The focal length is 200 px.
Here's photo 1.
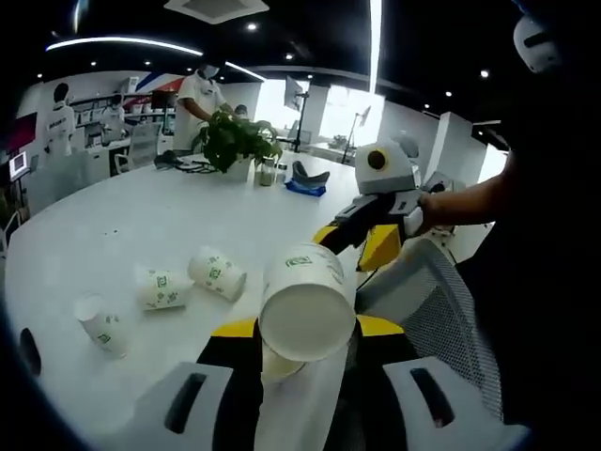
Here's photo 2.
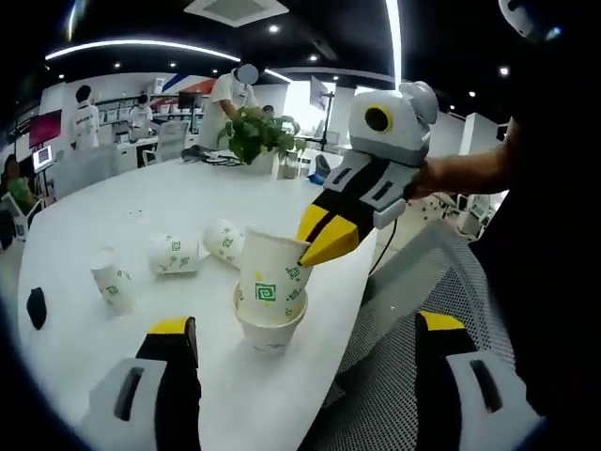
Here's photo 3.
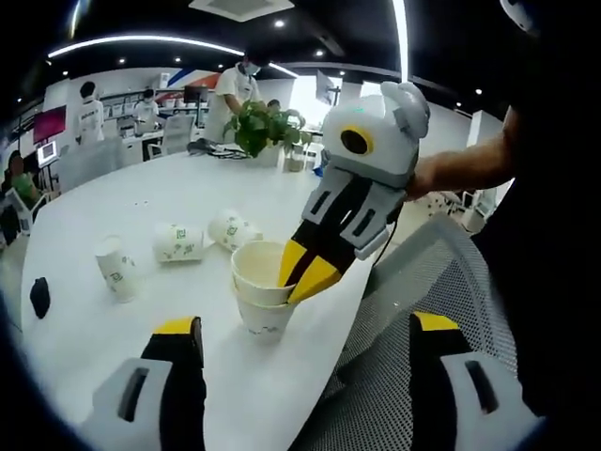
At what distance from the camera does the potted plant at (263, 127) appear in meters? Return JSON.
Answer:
{"answer_m": 0.72}
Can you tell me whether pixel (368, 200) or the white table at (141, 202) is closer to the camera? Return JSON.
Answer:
{"answer": "pixel (368, 200)"}
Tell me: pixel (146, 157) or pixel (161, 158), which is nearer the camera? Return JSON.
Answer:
{"answer": "pixel (161, 158)"}
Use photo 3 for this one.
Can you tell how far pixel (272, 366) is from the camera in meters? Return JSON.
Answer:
{"answer_m": 0.18}
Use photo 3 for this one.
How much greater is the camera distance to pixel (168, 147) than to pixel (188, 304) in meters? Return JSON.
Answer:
{"answer_m": 1.58}
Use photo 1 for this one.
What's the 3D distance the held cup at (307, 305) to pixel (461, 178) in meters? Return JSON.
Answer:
{"answer_m": 5.27}
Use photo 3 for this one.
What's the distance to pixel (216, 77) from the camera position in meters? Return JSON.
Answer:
{"answer_m": 4.47}
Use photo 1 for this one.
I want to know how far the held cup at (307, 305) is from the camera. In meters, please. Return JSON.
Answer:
{"answer_m": 0.09}
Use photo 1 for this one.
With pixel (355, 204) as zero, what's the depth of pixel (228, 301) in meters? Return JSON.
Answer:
{"answer_m": 0.05}
